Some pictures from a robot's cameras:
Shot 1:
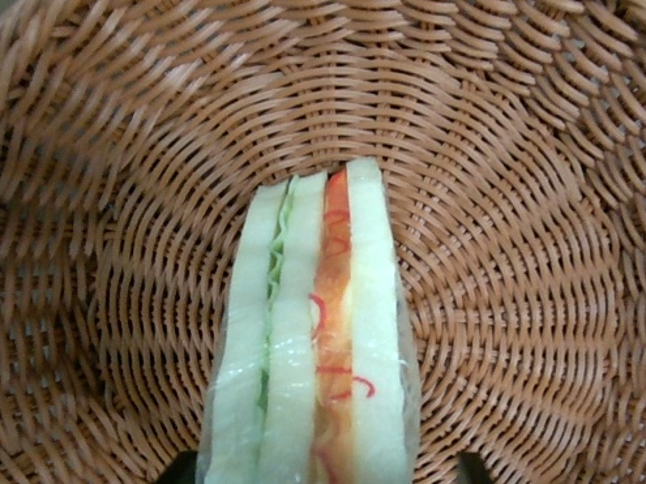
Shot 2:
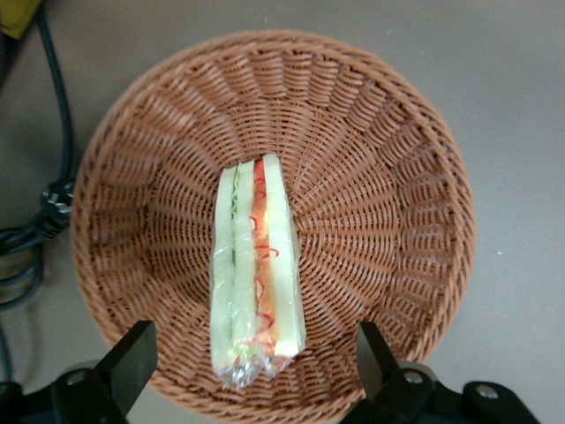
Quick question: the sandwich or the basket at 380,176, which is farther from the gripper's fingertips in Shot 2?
The basket.
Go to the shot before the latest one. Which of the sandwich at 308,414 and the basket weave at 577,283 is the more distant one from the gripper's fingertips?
The basket weave.
